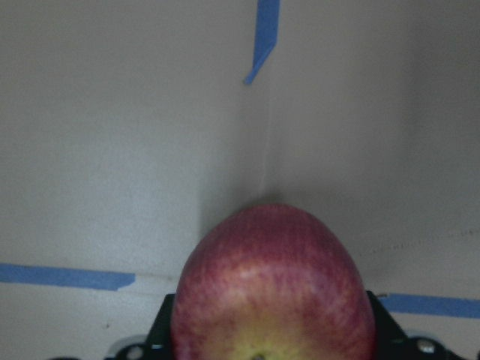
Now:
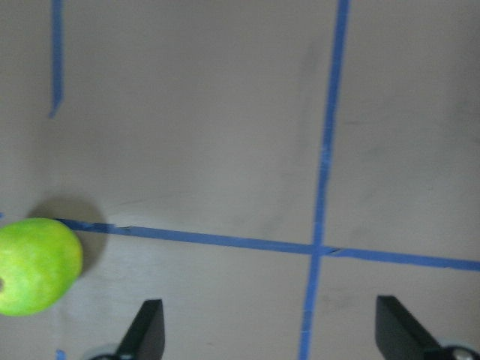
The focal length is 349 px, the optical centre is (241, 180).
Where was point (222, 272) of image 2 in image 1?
out of view
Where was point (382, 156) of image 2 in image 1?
out of view
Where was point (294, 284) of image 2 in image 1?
out of view
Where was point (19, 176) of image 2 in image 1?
[171, 202]
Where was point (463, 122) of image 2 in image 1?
out of view
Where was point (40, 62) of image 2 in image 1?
out of view
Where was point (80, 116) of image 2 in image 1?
[306, 80]
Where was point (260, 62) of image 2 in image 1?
out of view
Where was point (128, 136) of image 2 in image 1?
[403, 118]
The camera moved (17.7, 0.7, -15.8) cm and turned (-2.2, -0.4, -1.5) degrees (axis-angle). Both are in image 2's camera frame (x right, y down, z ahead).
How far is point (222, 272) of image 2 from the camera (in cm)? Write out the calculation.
Same point in image 1: out of view, so can't triangulate
Depth by eye ≈ 33.1 cm
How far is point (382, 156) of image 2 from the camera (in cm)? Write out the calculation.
Same point in image 1: out of view, so can't triangulate
Depth by eye ≈ 30.5 cm
